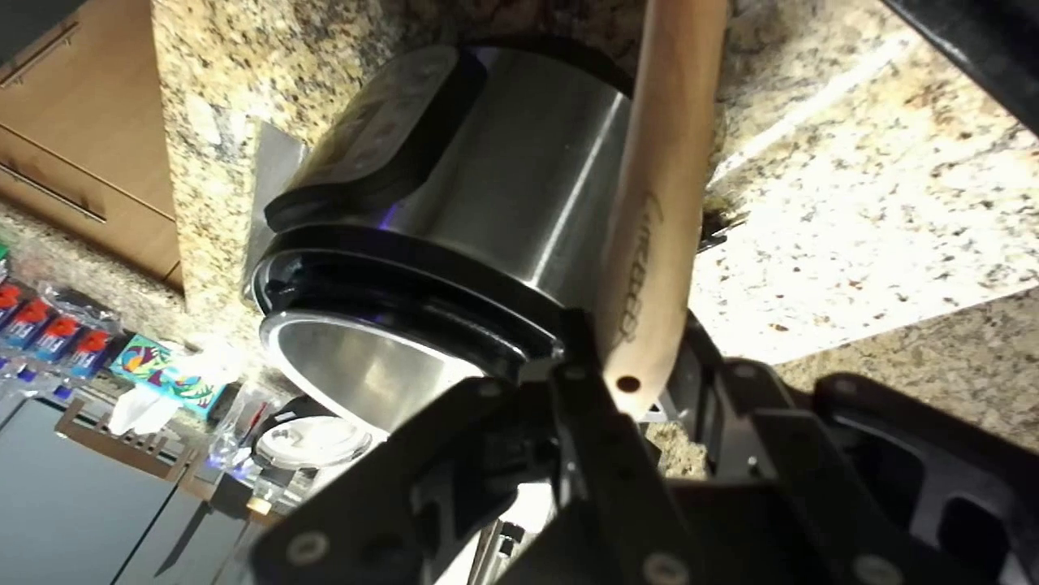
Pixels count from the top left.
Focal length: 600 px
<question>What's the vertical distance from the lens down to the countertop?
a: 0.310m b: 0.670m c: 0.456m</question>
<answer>a: 0.310m</answer>
